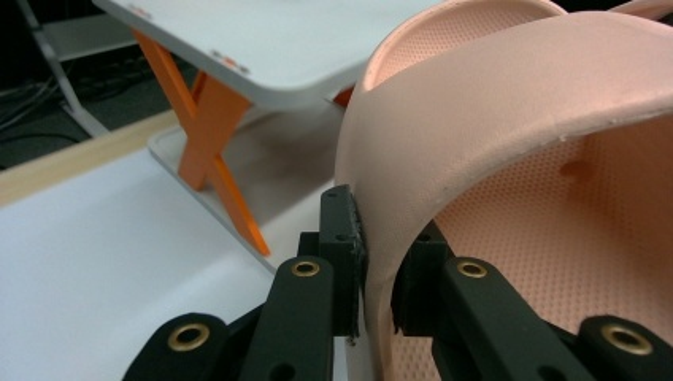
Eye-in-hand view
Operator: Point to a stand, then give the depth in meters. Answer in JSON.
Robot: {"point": [270, 48], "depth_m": 0.210}
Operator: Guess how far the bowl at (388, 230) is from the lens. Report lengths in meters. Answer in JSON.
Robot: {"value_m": null}
